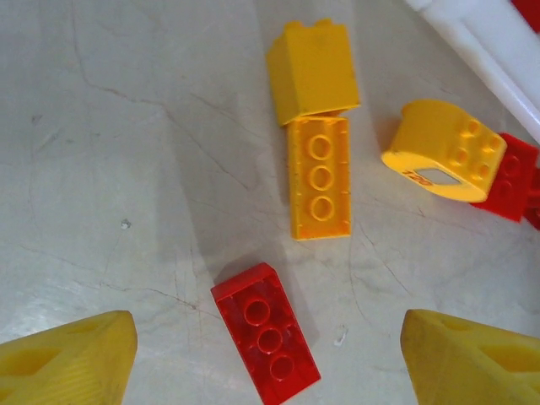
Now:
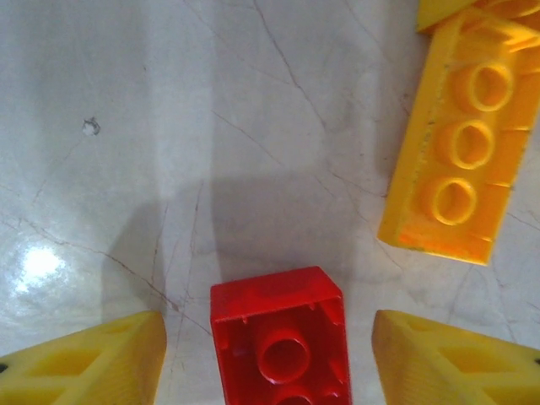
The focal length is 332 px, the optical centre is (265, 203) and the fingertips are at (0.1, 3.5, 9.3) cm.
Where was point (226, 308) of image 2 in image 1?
[221, 294]
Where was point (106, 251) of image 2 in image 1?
[149, 287]
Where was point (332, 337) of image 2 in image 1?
[278, 294]
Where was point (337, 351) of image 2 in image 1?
[282, 300]
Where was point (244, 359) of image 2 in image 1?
[237, 318]
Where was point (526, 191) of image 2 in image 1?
[368, 188]
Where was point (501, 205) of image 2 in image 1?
[347, 202]
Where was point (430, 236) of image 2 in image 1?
[318, 229]
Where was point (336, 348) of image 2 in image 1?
[281, 298]
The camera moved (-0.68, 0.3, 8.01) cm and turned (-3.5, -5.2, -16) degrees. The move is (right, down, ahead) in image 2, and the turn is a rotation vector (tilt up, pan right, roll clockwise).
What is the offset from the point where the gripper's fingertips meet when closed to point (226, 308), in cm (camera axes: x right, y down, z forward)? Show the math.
Match in image 1: (221, 294)
Lens distortion: small
With the camera's turn undone = (221, 294) rotated by (3.5, 5.2, 16) degrees = (231, 261)
Shift in y = 261 - 308 = -47 px
Pixels from centre = 261 - 203 = 58 px
Depth = (focal length * move down - pixels from centre * move ahead) / shift = (332 * 0.3 - 58 * 8.01) / (-47) = (99.6 - 464.58) / (-47) = -364.98 / (-47) = 7.8 cm
Right of the camera = (x - centre x) * depth / focal length = (226 - 265) * 7.8 / 332 = -0.9 cm
Down from the camera = (y - centre y) * depth / focal length = (308 - 203) * 7.8 / 332 = 2.5 cm
From the fingertips = (right, down, depth) - fingertips = (-0.9, 2.5, 7.8) - (0.1, 3.5, 9.3) = (-1.0, -1.0, -1.5) cm
If I closed now, would that point be between the fingertips? maybe
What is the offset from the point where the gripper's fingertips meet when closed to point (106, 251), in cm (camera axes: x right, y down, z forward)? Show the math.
Match in image 1: (149, 287)
Lens distortion: small
With the camera's turn undone = (149, 287) rotated by (3.5, 5.2, 16) degrees = (168, 234)
Shift in x = 168 - 106 = 62 px
Pixels from centre = 168 - 265 = -97 px
Depth = (focal length * move right - pixels from centre * move ahead) / shift = (332 * (-0.68) - (-97) * 8.01) / 62 = (-225.76 - (-776.97)) / 62 = 551.21 / 62 = 8.9 cm
Right of the camera = (x - centre x) * depth / focal length = (106 - 265) * 8.9 / 332 = -4.3 cm
Down from the camera = (y - centre y) * depth / focal length = (251 - 203) * 8.9 / 332 = 1.3 cm
From the fingertips = (right, down, depth) - fingertips = (-4.3, 1.3, 8.9) - (0.1, 3.5, 9.3) = (-4.4, -2.2, -0.4) cm
If I closed now, would that point be between the fingertips? no
